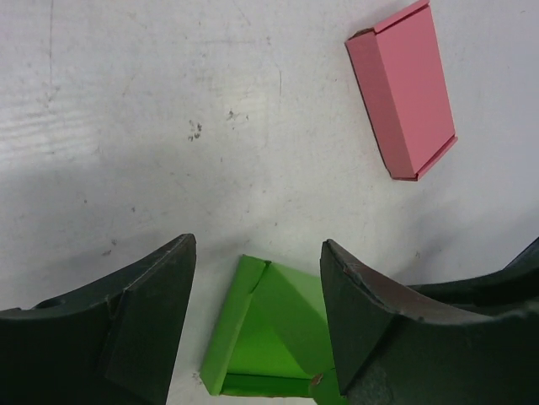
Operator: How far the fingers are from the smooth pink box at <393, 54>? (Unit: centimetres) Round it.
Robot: ~20 centimetres
